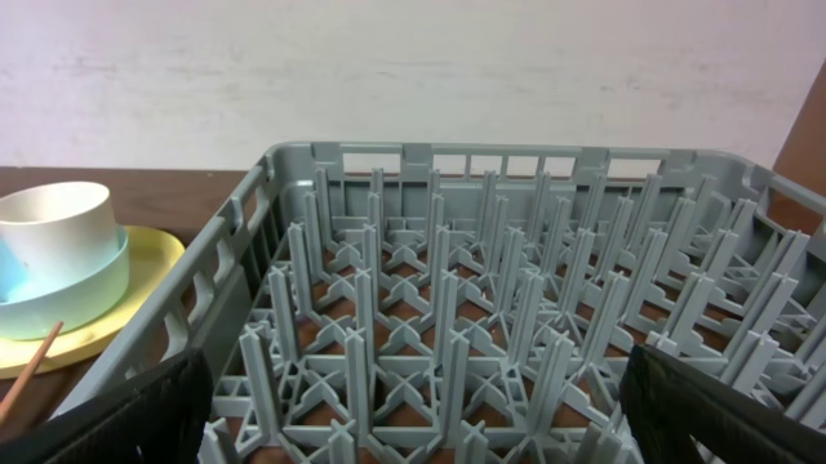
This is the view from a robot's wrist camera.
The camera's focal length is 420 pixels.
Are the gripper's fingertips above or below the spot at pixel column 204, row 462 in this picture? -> Above
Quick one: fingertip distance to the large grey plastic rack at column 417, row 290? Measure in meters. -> Around 0.260 meters
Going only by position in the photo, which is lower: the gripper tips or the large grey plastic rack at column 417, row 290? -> The gripper tips
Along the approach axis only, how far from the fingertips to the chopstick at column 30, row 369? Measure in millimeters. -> Around 129 millimeters
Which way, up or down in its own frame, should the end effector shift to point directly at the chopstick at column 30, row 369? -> Down
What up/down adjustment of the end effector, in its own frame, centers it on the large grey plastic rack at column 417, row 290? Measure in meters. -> Down 0.122 meters
